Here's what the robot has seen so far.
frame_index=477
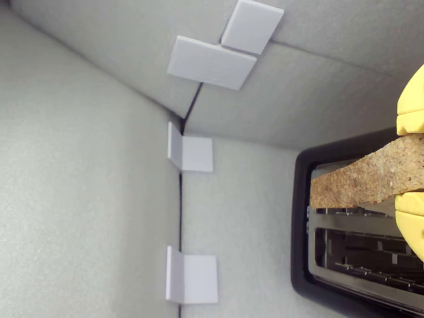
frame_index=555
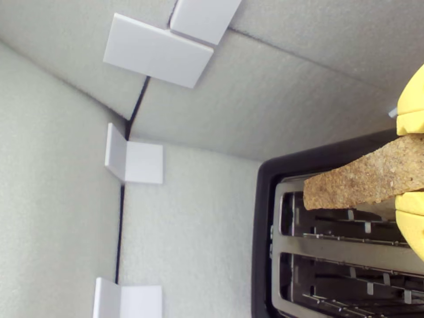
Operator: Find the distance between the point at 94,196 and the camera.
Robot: ~0.438 metres
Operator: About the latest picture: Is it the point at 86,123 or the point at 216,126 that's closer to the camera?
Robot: The point at 86,123
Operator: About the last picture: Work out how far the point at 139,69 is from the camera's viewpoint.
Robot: ~0.436 metres
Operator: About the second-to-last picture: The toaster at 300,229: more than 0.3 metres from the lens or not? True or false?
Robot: True
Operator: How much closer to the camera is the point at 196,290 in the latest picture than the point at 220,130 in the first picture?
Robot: 0.194 metres
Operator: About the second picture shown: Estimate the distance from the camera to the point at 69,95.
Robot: ~0.448 metres
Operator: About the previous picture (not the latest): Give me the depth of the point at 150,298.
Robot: ~0.425 metres
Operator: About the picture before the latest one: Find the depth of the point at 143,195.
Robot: ~0.484 metres
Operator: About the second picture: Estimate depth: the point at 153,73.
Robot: ~0.444 metres
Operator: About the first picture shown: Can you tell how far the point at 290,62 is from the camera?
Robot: ~0.511 metres
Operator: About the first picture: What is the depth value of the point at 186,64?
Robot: ~0.494 metres
